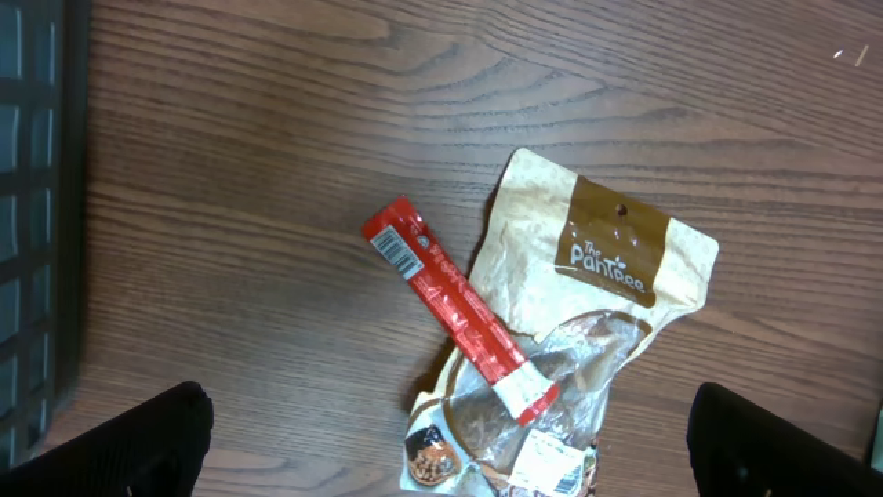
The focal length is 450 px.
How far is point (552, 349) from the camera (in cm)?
27.6
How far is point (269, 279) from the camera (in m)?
0.268
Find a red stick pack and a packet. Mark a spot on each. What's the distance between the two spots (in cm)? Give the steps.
Red stick pack: pixel (396, 232), depth ~ 26.4 cm
Packet: pixel (593, 267), depth ~ 26.2 cm
Gap across the image ~ 11.7 cm
Depth gap = 26.4 - 26.2 = 0.2 cm
Straight-line distance = sqrt(gap across the image**2 + depth gap**2) = sqrt(11.7**2 + 0.2**2) = 11.7 cm
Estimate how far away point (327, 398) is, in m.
0.291
